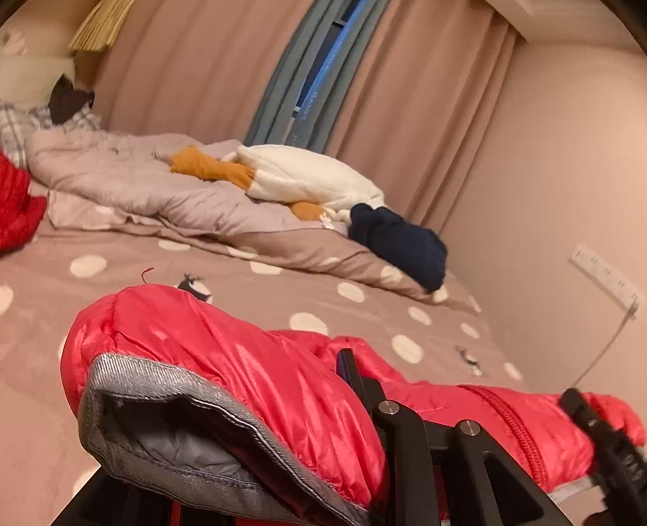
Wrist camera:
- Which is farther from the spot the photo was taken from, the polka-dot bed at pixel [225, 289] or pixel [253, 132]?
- Pixel [253, 132].
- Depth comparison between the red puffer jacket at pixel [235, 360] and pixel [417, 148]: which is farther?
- Pixel [417, 148].
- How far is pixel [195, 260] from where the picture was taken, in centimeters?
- 48.0 cm.
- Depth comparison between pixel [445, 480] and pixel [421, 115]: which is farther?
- Pixel [421, 115].
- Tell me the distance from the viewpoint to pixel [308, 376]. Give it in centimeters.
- 7.3 cm.
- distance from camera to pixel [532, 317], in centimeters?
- 94.3 cm.
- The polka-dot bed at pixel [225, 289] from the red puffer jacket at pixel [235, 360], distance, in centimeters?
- 40.6 cm.
